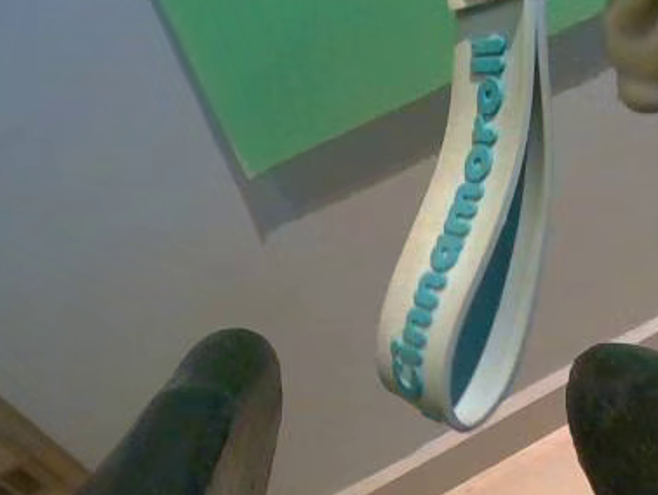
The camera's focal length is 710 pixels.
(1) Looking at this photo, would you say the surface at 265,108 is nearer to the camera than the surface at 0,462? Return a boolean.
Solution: True
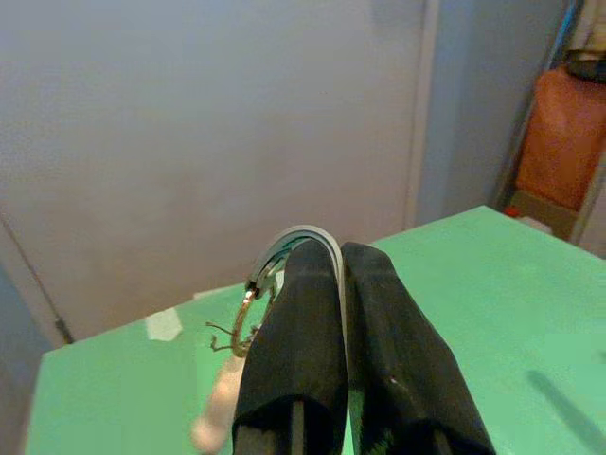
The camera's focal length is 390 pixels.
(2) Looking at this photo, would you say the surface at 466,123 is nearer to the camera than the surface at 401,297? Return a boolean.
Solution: False
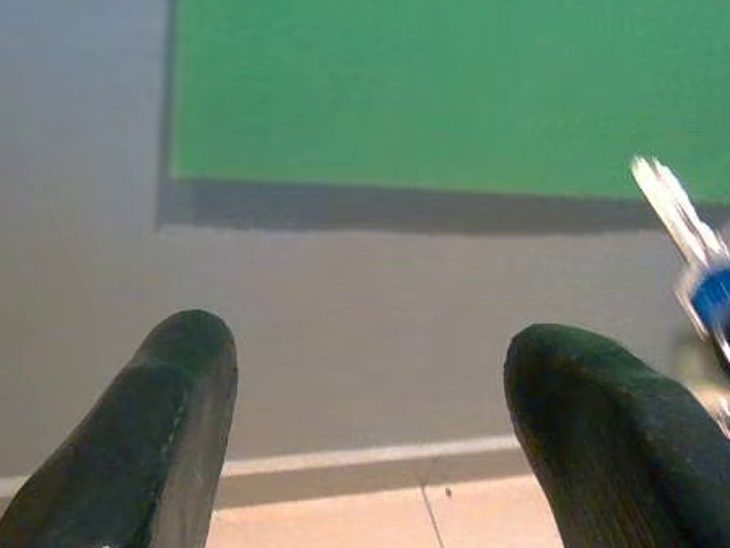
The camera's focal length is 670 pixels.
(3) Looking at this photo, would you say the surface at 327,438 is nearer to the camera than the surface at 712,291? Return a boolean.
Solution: False
